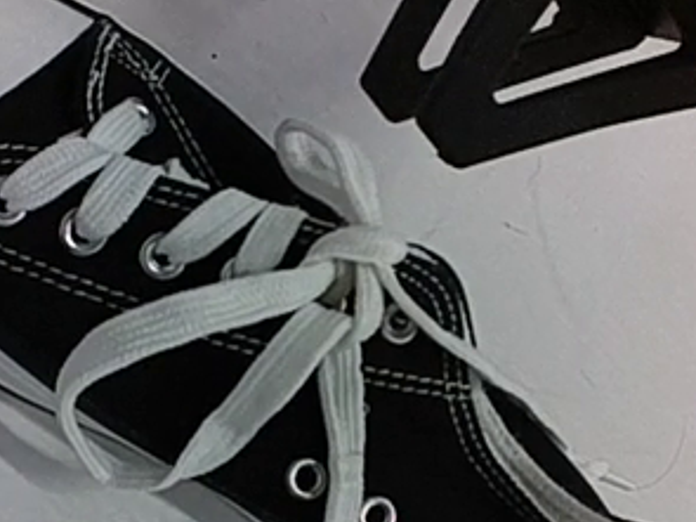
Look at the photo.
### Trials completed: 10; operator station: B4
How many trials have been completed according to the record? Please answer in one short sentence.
According to the record, 10 trials have been completed.

### Which one is closer to the lens, point (234, 69) or point (555, 192), in this image? Tell me briefly.
Point (234, 69), I think.

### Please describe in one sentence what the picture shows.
The picture shows a black shoe with white laces tied in a bow, resting on a pale surface near part of a black object with slots.

### In terms of distance to the camera, which is greater: point (628, 473) or the loose knot at (350, 268)? Tell me briefly.
Point (628, 473) is deeper.

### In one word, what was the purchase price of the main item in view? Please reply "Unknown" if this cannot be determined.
Unknown

### From where this photo was taken, how far away is point (366, 397)? Tell me briefly.
The camera is 0.169 m from point (366, 397).

### Please report the distance between the lens and point (640, 435). Tell me briefly.
That's 0.264 m.

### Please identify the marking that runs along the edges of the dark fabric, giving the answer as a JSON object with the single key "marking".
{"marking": "double rows of light stitching"}

